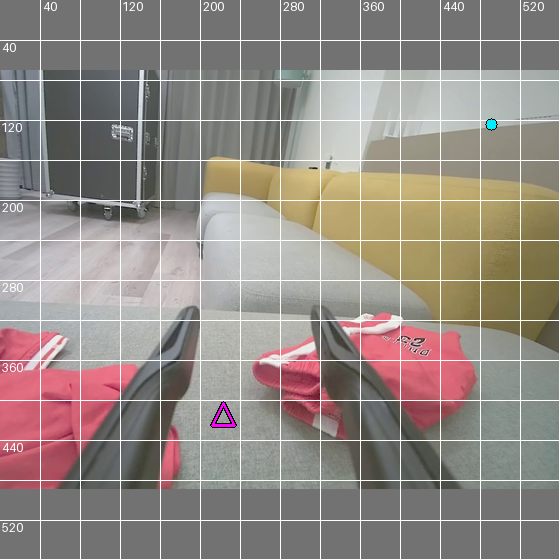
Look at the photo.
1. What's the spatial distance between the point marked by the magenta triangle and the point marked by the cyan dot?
172.8 cm.
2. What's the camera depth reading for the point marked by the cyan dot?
136.8 cm.
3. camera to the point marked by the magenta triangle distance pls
23.1 cm.
